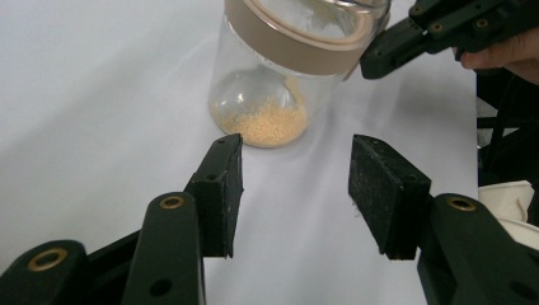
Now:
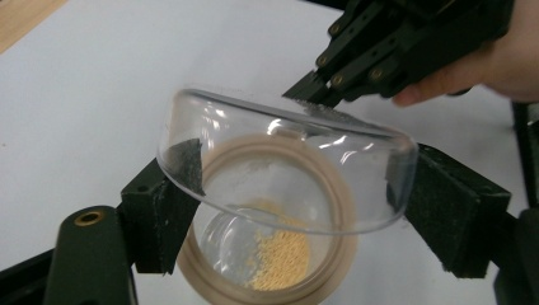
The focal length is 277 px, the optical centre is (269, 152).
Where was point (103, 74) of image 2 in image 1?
out of view
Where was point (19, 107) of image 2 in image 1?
out of view
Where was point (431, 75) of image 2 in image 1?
moved
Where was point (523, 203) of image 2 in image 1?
[474, 122]
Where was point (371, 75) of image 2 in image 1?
moved
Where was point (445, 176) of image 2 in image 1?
on the gripper
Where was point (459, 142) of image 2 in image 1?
[434, 71]
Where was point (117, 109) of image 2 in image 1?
out of view
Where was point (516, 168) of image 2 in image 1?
[473, 99]
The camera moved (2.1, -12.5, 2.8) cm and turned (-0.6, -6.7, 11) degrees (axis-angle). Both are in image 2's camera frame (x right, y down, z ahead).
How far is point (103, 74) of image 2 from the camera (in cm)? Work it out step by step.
In image 1: out of view, so can't triangulate
Depth ~ 26.3 cm
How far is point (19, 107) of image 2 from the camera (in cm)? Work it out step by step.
In image 1: out of view, so can't triangulate
Depth ~ 23.7 cm
